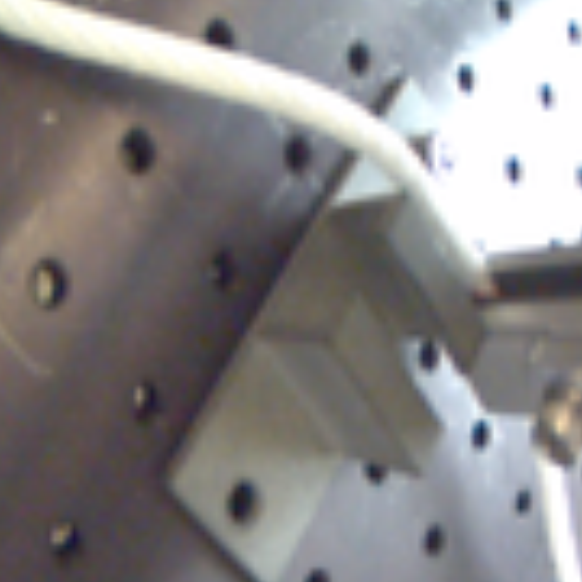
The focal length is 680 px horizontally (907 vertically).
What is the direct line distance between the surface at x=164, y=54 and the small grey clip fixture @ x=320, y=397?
5.5 centimeters
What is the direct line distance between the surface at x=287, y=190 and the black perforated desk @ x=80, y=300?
4.6 centimeters
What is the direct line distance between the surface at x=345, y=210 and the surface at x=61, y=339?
5.7 centimeters
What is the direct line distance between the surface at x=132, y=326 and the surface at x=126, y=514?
2.6 centimeters
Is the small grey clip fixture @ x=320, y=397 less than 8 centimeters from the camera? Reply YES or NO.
NO
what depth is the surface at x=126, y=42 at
11.1 centimeters
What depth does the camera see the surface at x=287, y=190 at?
13.8 centimeters
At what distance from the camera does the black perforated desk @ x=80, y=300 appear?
11.6 centimeters
